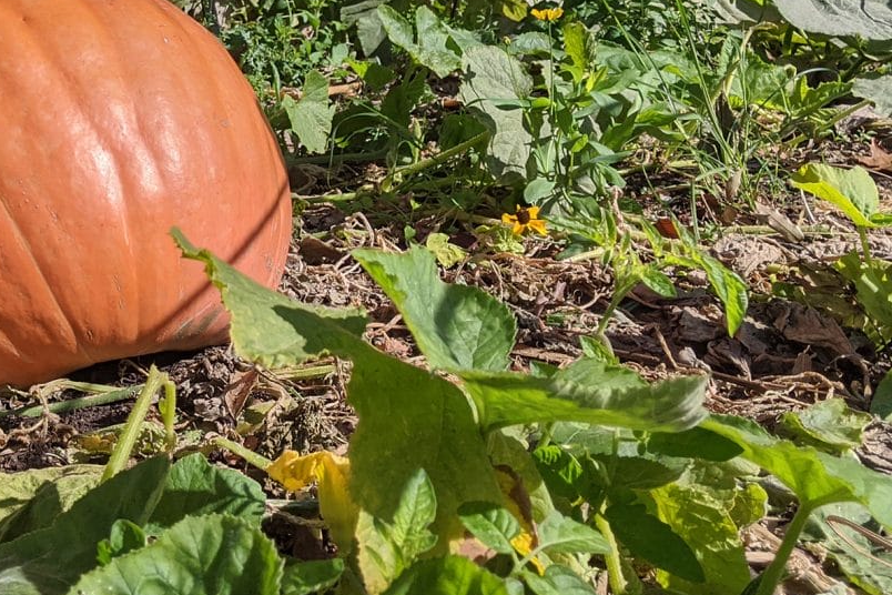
camera-to-yellow flower seen at (327, 488) distance ... 5.1 feet.
camera-to-green leaf seen at (84, 532) distance ... 5.0 feet.
camera-to-large orange pumpkin seen at (0, 177) distance ... 6.3 feet.
the green leaf seen at (84, 532) distance from the large orange pumpkin seen at (0, 177) ... 1.8 feet.
